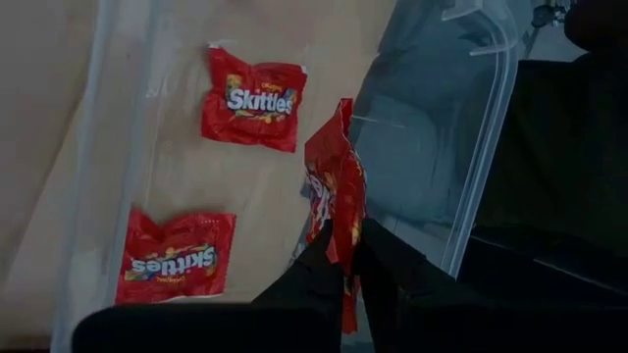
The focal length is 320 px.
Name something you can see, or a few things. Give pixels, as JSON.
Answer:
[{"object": "red packet", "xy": [334, 191]}]

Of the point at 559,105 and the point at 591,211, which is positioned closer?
the point at 591,211

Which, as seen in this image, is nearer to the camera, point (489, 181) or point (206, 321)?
point (206, 321)

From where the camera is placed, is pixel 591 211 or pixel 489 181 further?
pixel 489 181

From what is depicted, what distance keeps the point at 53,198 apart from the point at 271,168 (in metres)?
0.149

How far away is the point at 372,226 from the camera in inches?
3.81

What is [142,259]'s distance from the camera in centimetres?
21.3

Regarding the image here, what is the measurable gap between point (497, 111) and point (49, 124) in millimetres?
255

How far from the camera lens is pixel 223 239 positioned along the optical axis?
0.812 ft

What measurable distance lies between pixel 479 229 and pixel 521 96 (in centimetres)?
31.6

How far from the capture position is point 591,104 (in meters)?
0.487

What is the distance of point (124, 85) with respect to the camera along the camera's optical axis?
0.657ft

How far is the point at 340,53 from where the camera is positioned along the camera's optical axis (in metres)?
0.287

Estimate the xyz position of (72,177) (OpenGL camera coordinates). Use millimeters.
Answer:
(-152, 1, -196)

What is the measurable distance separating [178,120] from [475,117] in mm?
193

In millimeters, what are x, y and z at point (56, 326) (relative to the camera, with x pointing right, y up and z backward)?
(-173, -98, -210)

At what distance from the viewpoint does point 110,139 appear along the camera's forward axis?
0.666 feet

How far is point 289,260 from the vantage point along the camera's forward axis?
0.311m
